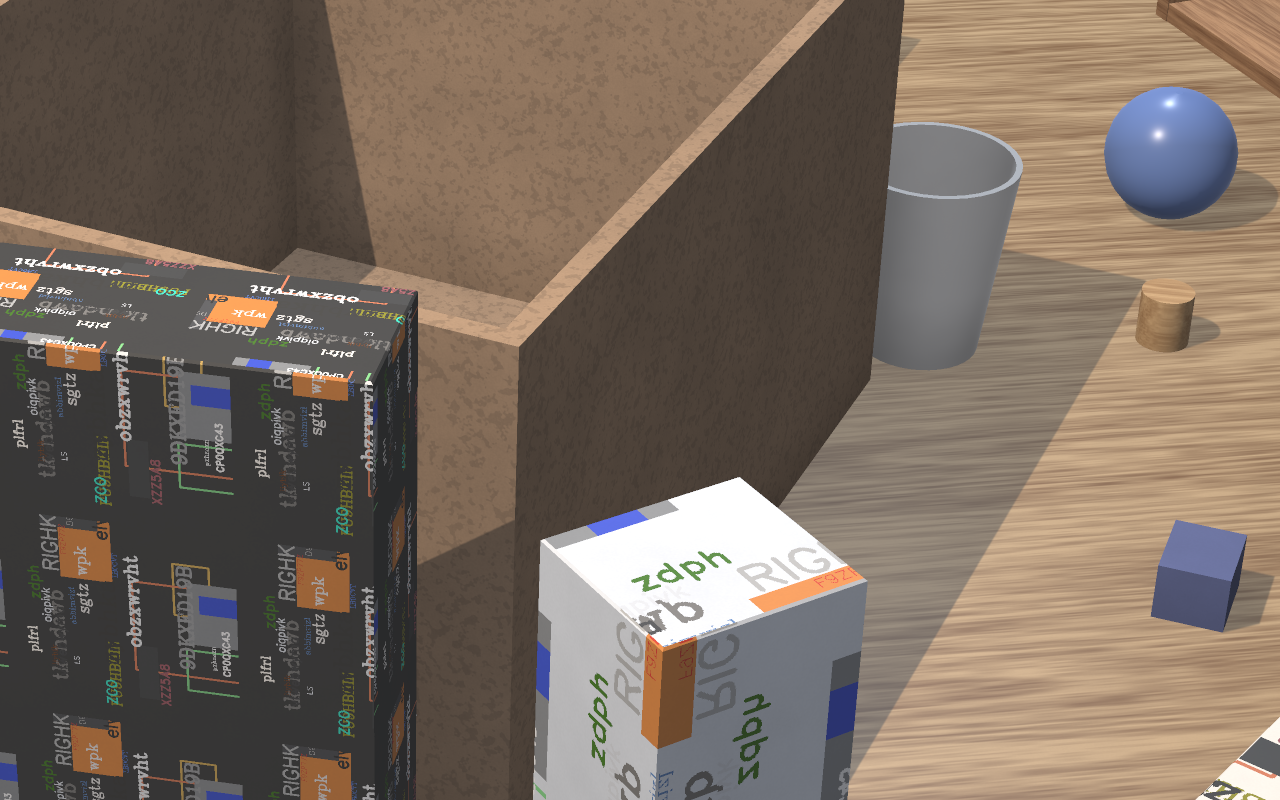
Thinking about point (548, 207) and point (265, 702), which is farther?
point (548, 207)

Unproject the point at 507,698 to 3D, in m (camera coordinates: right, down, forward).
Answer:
(-0.045, 0.102, 1.054)

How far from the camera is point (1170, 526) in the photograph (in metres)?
1.318

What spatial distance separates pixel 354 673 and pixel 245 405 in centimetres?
9.7

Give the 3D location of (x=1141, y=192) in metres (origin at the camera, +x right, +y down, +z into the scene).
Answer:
(0.250, -0.104, 1.541)

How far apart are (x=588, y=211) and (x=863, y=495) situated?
0.652ft

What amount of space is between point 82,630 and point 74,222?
0.367m

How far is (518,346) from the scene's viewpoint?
3.227 ft

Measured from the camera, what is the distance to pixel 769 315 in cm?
123.9

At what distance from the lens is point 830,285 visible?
1315mm

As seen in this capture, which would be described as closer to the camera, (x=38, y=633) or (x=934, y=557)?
(x=38, y=633)

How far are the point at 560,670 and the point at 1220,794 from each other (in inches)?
10.54

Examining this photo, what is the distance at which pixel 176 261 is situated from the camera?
3.358ft

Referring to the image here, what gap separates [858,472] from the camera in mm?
1346

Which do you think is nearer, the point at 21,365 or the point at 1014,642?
the point at 21,365

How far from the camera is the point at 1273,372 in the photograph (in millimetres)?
1437

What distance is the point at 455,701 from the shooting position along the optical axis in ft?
3.490
